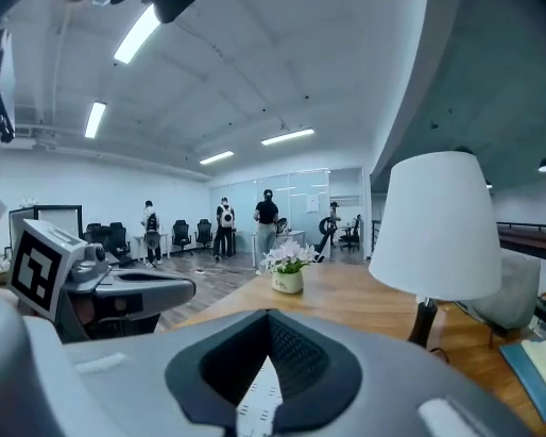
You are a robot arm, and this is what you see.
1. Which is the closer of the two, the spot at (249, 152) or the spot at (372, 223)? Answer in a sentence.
The spot at (372, 223) is closer to the camera.
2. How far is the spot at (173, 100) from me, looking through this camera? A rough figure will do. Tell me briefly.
About 274 cm from the camera.
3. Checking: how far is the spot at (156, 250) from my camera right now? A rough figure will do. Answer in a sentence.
I'd say 377 cm.
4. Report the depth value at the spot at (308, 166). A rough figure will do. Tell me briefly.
About 429 cm from the camera.
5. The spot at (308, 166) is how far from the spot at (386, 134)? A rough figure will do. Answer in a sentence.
My estimate is 241 cm.
